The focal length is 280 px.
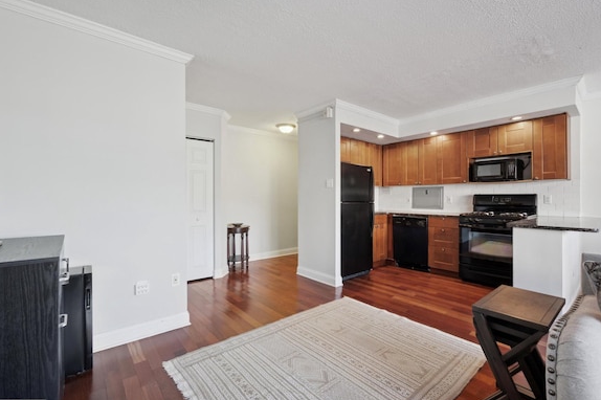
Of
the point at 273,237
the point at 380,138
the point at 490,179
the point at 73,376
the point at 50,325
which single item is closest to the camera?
the point at 50,325

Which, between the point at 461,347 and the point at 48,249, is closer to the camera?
the point at 48,249

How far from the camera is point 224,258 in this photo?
4.56 meters

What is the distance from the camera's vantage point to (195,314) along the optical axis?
2.96 metres

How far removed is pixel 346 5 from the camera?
6.47ft

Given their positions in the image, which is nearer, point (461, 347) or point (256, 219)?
point (461, 347)

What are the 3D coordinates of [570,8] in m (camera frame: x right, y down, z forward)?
(1.92, -1.36, 1.92)

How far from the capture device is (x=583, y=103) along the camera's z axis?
11.8 feet

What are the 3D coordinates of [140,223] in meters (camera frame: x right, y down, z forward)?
(-1.38, 0.20, 2.47)

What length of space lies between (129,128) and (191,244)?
216 cm

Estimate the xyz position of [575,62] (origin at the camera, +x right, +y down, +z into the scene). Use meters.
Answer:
(2.74, -1.37, 2.69)

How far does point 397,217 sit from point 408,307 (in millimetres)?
2159

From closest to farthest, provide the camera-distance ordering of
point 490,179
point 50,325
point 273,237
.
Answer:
point 50,325 → point 490,179 → point 273,237

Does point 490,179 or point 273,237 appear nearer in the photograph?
point 490,179

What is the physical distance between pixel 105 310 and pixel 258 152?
12.9 feet

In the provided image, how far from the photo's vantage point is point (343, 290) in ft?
12.1

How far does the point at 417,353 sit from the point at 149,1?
3238 mm

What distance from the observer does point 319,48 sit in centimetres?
255

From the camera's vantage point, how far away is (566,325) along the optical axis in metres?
1.13

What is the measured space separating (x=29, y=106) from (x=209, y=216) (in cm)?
256

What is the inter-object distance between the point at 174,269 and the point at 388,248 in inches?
147

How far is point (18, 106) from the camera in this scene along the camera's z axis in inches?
79.8

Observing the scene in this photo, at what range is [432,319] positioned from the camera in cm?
275
